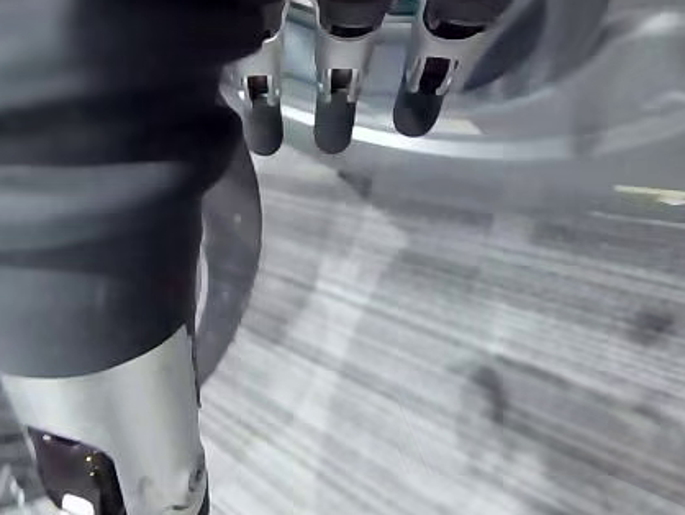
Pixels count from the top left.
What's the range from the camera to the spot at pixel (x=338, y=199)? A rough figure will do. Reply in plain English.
The range from the camera to the spot at pixel (x=338, y=199) is 80 cm.
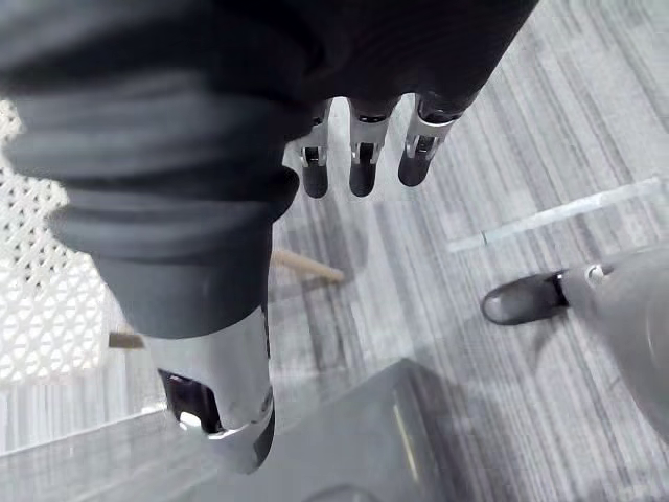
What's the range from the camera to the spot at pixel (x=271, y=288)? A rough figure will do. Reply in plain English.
The range from the camera to the spot at pixel (x=271, y=288) is 73 cm.
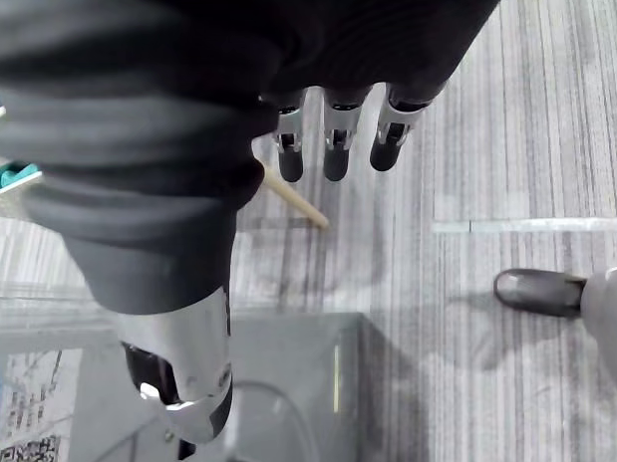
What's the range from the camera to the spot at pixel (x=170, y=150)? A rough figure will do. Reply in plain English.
The range from the camera to the spot at pixel (x=170, y=150) is 5 cm.
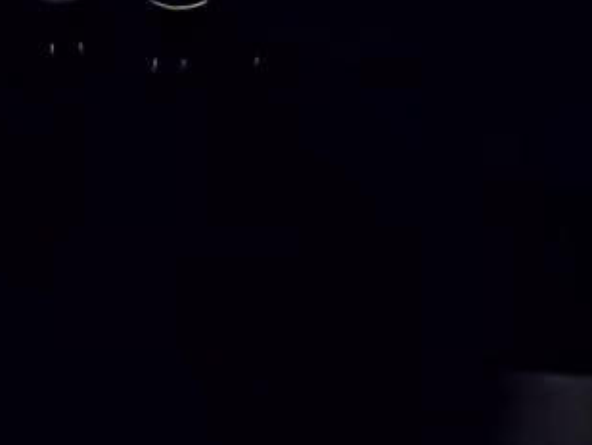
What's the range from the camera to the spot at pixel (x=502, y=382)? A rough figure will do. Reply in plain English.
The range from the camera to the spot at pixel (x=502, y=382) is 10 cm.
